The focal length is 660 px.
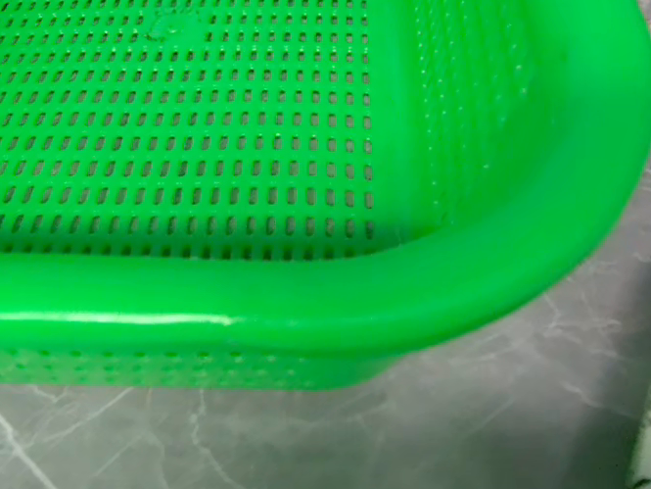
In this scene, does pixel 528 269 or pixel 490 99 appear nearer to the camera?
pixel 528 269

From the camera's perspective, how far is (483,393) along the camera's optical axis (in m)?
0.195

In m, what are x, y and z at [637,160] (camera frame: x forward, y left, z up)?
(0.113, -0.052, 0.014)

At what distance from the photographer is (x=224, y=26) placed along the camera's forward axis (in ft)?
0.924

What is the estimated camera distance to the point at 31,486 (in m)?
0.180

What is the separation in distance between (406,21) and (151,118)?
112mm

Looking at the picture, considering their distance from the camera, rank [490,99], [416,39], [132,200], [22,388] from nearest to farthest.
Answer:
[490,99], [22,388], [132,200], [416,39]

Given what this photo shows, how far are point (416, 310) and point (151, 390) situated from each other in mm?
119

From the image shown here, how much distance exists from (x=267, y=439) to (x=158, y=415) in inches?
1.30

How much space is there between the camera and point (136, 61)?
27.1cm

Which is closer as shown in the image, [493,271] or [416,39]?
[493,271]

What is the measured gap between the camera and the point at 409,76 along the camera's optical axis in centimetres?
25.4

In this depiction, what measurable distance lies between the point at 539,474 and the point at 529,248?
3.92 inches

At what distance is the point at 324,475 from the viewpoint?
183 millimetres

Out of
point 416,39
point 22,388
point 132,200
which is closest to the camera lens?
point 22,388

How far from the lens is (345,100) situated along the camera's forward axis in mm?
257

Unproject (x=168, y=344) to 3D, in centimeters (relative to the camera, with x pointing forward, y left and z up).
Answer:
(10.4, 2.5, -1.4)

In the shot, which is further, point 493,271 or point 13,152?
point 13,152

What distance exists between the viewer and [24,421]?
0.190 metres

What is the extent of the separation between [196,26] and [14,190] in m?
0.104

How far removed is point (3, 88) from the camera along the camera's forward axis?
0.857ft

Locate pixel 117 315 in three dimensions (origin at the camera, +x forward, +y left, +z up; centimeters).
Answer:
(10.2, 3.3, -1.0)

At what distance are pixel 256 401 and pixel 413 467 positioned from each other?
47 millimetres
